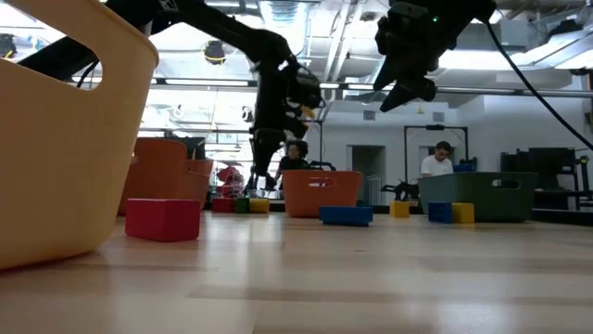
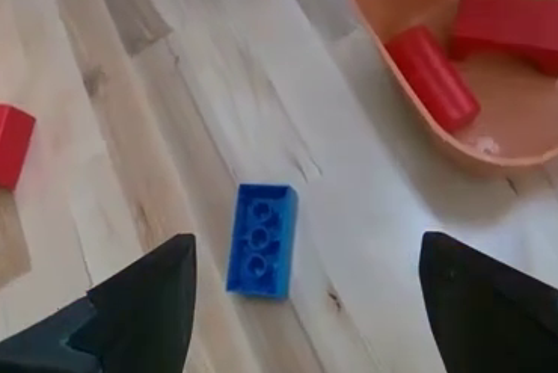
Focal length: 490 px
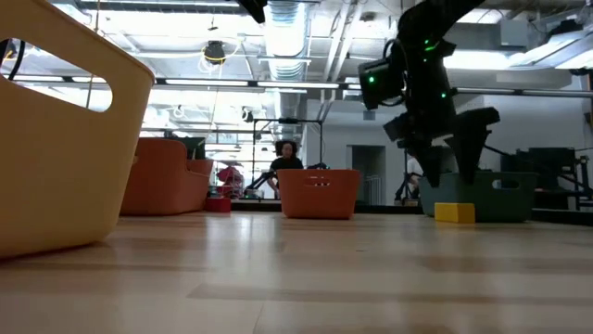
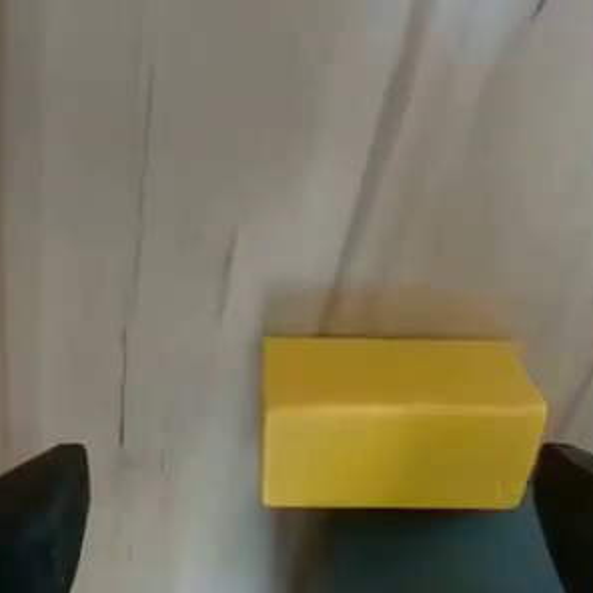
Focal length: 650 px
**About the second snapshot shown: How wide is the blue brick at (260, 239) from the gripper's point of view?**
approx. 38 mm

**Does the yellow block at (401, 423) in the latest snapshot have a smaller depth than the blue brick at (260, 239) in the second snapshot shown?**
yes

